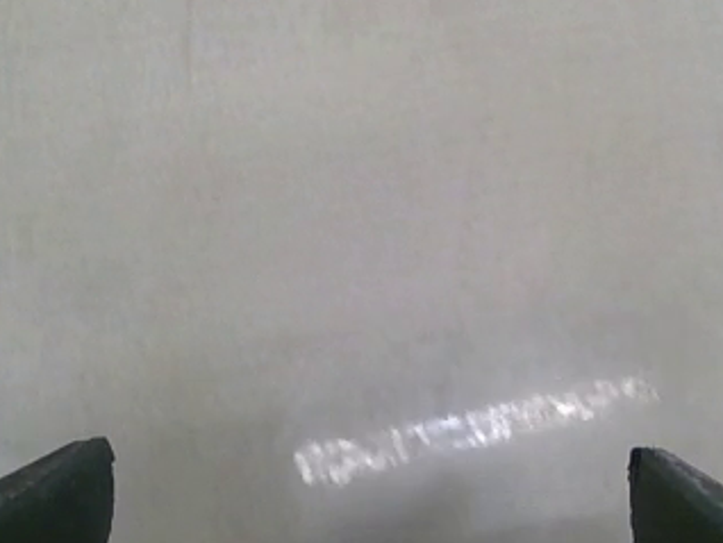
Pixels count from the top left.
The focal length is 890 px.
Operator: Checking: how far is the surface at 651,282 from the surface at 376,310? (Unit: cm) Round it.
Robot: About 7 cm apart.
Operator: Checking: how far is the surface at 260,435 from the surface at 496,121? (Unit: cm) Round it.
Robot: About 10 cm apart.
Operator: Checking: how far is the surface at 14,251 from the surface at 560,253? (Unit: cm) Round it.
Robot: About 13 cm apart.
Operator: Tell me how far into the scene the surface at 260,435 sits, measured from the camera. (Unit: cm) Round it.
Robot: Close to 20 cm.
